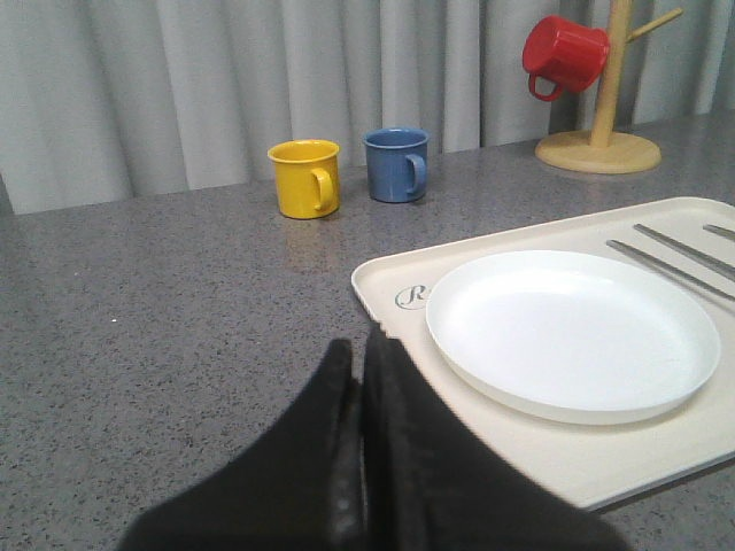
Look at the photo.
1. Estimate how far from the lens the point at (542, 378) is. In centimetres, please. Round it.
around 35 centimetres
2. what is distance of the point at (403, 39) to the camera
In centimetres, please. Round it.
around 70 centimetres
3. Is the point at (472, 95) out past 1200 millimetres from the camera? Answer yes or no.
no
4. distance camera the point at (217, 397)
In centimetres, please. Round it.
around 36 centimetres
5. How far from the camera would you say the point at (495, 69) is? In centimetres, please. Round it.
around 77 centimetres
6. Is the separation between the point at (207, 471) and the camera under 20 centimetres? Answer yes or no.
no
